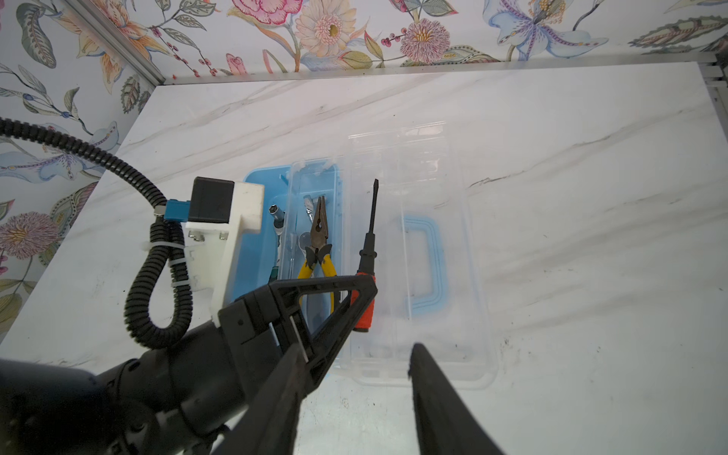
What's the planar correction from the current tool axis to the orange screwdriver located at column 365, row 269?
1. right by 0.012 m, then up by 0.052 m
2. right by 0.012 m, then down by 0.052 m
2.
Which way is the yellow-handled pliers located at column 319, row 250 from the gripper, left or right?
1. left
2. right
1.
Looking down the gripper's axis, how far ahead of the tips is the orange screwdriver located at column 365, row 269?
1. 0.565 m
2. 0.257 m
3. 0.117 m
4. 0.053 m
3.
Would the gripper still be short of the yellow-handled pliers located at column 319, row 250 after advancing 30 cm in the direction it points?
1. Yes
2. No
2.
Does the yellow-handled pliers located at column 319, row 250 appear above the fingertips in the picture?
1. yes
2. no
1.
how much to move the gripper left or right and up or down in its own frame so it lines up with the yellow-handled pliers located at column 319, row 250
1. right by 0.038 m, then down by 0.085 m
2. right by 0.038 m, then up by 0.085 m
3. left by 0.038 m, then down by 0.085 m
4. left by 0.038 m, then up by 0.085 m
3.
